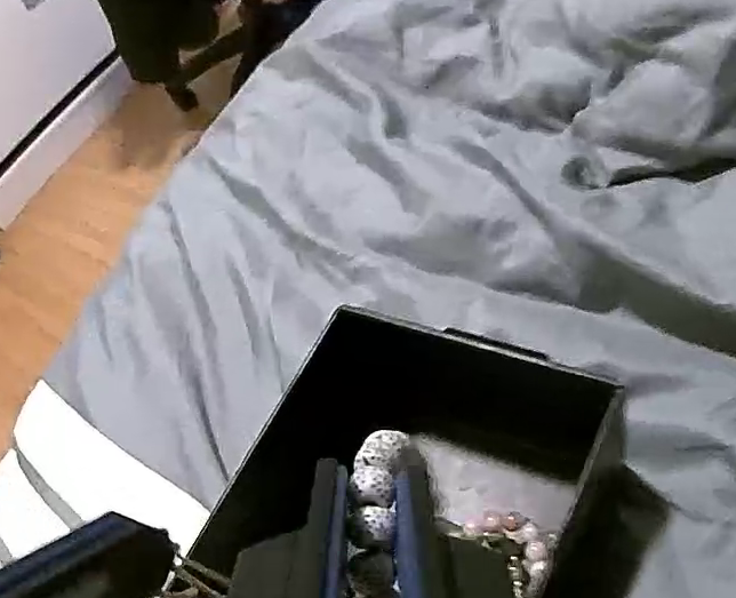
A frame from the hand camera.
[request] camera-to-spot at <372, 576> minus camera-to-spot at <490, 595>?
[reply] About 3.0 centimetres further away.
[request] camera-to-spot at <257, 210> minus camera-to-spot at <585, 376>?
[reply] About 19.1 centimetres further away.
[request] camera-to-spot at <284, 145> minus camera-to-spot at <537, 302>?
[reply] About 10.6 centimetres further away.
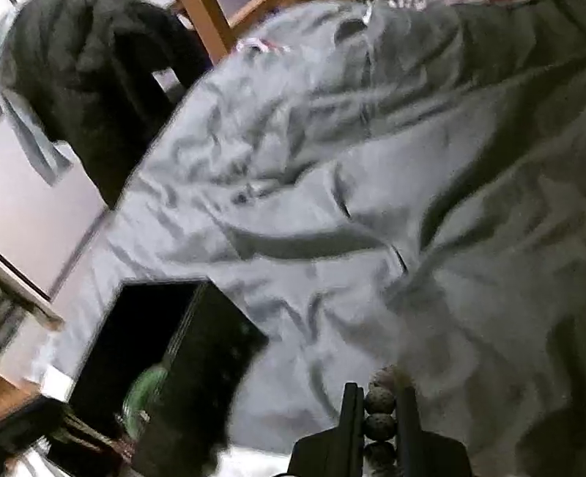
[request] camera-to-spot at <271, 20> minus camera-to-spot at <395, 82>?
[reply] About 24.1 centimetres further away.
[request] camera-to-spot at <570, 13> minus camera-to-spot at <243, 432>?
[reply] About 7.3 centimetres further away.
[request] camera-to-spot at <94, 36> minus camera-to-spot at <524, 378>?
[reply] About 99.3 centimetres further away.
